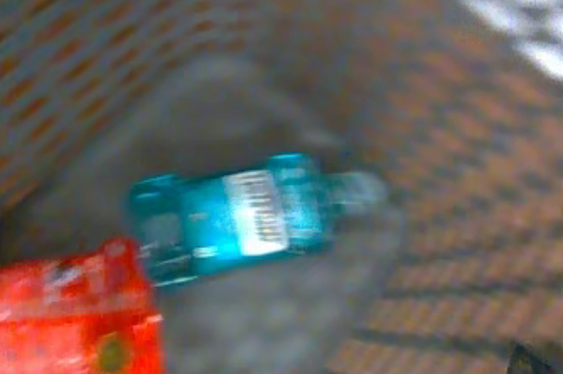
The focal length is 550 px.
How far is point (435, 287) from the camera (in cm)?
32.8
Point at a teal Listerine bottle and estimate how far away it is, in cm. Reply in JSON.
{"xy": [235, 219], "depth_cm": 37.2}
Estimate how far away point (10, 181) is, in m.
0.356
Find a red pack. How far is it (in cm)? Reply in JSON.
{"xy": [44, 325], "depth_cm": 34.3}
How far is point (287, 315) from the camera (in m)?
0.393
